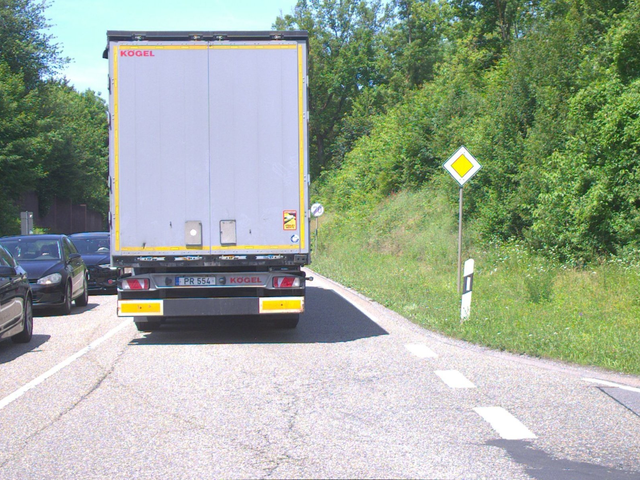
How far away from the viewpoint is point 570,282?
91.6 feet

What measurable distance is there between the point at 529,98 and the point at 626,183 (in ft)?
39.9

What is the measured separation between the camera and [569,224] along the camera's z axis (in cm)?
3071

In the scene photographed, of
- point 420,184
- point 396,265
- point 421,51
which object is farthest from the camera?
point 421,51

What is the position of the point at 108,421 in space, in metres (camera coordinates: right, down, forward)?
(-1.70, 1.44, 11.00)

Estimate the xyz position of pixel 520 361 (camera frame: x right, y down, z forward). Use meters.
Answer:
(2.35, 1.42, 16.06)

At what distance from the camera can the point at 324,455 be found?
9.46 metres

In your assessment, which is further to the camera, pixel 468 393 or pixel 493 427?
pixel 468 393

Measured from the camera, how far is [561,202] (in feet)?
101

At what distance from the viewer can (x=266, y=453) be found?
9.52 metres

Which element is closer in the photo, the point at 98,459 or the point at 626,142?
the point at 98,459

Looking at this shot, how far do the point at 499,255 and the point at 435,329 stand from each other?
1528 cm

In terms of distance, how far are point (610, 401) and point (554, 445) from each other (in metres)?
2.63

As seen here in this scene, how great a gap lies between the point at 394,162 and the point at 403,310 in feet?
129

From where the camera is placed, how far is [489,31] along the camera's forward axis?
2263 inches

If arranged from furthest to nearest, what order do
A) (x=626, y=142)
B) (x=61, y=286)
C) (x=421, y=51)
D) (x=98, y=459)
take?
(x=421, y=51)
(x=626, y=142)
(x=61, y=286)
(x=98, y=459)

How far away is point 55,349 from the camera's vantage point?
57.8ft

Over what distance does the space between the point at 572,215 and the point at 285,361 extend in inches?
611

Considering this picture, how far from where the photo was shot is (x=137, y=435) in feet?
33.7

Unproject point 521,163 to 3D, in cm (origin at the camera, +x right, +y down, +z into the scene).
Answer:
(535, -202, 3630)

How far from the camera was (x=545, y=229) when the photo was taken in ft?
110

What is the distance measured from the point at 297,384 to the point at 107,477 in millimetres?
5318

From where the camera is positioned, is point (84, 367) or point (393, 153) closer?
point (84, 367)
